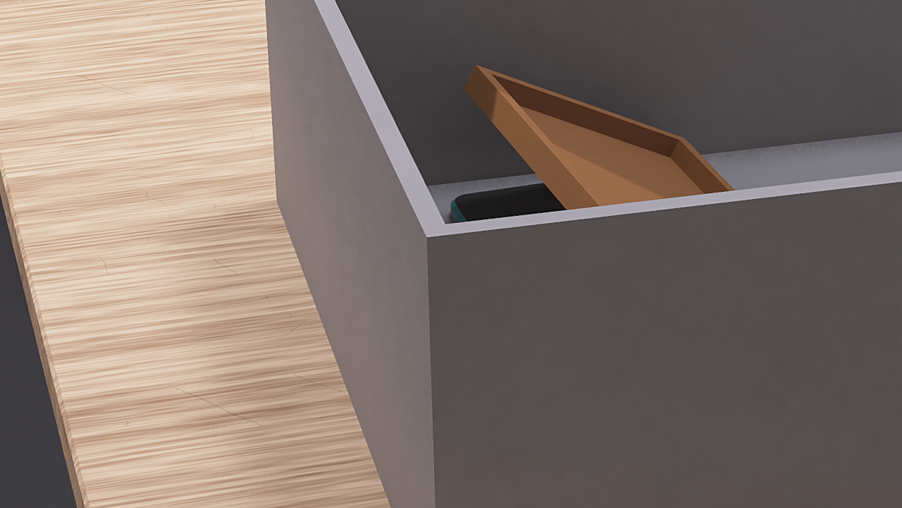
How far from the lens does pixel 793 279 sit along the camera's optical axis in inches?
39.77

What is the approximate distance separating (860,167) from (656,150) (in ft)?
0.356

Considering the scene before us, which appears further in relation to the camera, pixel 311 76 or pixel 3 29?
pixel 3 29

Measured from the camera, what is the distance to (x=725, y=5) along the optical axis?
4.571ft

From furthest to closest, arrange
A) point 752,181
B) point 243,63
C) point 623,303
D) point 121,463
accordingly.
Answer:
point 243,63 > point 752,181 > point 121,463 > point 623,303

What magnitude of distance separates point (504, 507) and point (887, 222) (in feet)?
0.580

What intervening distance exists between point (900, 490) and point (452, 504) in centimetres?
17.8

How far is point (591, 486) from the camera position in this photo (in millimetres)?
1031

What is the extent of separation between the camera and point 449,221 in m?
1.364

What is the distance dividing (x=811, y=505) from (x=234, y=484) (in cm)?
24.8

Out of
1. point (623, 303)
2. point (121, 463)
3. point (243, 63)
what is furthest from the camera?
point (243, 63)

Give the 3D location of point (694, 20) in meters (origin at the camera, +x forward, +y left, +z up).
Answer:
(1.393, -0.123, 0.118)

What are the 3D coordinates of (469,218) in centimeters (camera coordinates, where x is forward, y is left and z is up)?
(134.8, -0.9, 1.7)

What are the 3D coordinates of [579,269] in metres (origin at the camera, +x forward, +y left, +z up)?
(0.989, -0.046, -0.005)

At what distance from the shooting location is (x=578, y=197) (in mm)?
1223

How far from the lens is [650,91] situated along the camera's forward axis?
1.405 metres

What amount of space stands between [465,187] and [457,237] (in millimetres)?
427

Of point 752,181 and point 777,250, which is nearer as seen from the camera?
point 777,250

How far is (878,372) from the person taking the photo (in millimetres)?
1036

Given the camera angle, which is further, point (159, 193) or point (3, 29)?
point (3, 29)

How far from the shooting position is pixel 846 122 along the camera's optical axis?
143.8cm

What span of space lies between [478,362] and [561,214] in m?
0.062

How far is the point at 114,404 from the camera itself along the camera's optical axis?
1.214 metres
